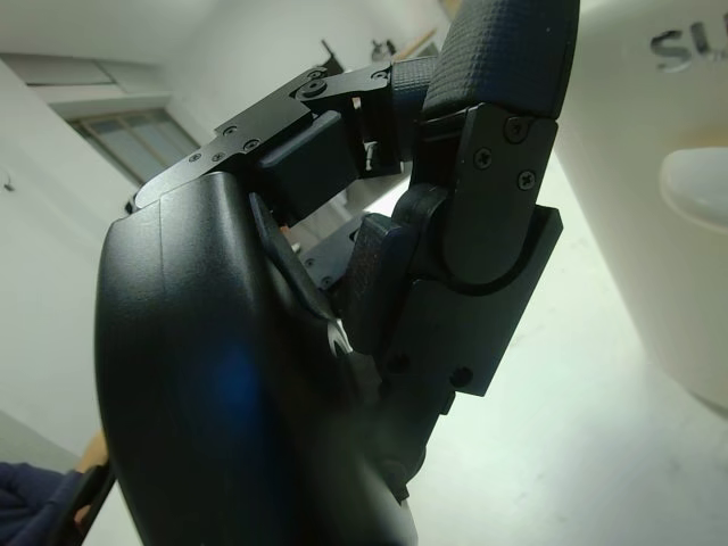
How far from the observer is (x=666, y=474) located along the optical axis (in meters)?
0.130

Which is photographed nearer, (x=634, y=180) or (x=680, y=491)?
(x=634, y=180)

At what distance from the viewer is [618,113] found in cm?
8.0

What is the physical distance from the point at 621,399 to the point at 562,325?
0.057 meters

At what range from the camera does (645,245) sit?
10.2 cm

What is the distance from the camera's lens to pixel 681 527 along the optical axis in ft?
0.380

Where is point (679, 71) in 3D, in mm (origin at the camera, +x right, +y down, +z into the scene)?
(63, -38, 64)

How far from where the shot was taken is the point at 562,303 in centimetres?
22.3

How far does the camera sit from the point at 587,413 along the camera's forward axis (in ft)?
0.550

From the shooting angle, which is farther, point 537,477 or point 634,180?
point 537,477

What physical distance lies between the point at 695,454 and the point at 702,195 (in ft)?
0.423

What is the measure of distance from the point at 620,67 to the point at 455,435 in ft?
0.659

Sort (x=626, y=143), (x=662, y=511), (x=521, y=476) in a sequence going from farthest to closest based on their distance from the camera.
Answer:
1. (x=521, y=476)
2. (x=662, y=511)
3. (x=626, y=143)

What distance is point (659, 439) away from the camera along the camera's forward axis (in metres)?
0.140

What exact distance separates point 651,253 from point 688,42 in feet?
0.208

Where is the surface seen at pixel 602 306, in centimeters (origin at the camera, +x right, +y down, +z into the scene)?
(14.8, 2.5, 20.2)

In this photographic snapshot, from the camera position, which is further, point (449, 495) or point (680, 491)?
point (449, 495)

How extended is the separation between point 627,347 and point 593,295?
4.4 cm

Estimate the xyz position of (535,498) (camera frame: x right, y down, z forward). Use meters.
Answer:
(0.084, 0.110, 0.157)

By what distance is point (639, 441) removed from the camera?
0.145m

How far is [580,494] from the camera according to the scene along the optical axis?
0.146 meters

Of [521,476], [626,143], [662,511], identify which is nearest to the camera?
[626,143]
